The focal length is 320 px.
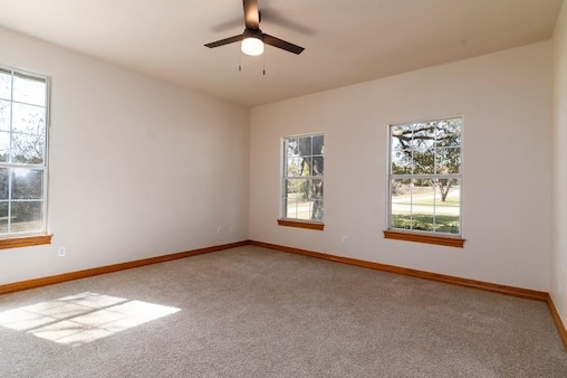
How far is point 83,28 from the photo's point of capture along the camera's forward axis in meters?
3.20

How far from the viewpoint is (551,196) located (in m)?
3.45

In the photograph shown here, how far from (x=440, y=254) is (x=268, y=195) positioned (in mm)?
3069

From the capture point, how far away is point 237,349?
2.28 m

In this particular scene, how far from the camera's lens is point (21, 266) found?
11.1 feet

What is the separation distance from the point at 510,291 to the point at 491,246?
506mm

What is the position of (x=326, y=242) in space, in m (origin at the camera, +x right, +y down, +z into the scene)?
(0.69, 0.87, 5.26)

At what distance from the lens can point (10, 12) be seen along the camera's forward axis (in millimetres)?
2911

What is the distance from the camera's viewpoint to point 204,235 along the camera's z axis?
553 cm

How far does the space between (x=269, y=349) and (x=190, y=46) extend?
3.23 m

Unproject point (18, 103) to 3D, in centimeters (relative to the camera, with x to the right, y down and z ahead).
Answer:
(-297, -96, 341)

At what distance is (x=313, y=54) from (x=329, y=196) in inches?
89.7

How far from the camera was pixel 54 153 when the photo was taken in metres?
3.63

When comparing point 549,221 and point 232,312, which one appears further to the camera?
point 549,221

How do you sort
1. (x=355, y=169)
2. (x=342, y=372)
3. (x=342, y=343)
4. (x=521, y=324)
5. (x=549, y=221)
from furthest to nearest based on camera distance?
(x=355, y=169), (x=549, y=221), (x=521, y=324), (x=342, y=343), (x=342, y=372)

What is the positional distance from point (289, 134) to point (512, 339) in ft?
13.8

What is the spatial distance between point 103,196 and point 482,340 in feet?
14.4

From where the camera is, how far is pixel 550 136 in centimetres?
350

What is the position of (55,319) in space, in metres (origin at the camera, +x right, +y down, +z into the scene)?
(-2.00, 1.13, 2.68)

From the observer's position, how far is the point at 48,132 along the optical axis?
360cm

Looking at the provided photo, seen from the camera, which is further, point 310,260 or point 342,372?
point 310,260

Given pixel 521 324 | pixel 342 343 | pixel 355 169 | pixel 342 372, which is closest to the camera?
pixel 342 372
